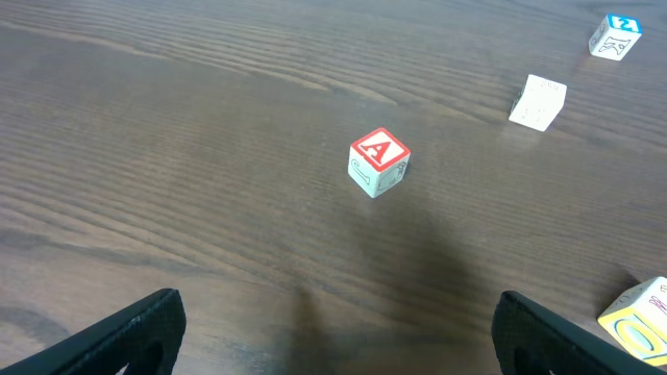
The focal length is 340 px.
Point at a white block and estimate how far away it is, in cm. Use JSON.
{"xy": [540, 100], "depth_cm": 26.2}
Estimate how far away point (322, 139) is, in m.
0.269
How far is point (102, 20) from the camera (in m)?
0.358
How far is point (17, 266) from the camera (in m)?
0.203
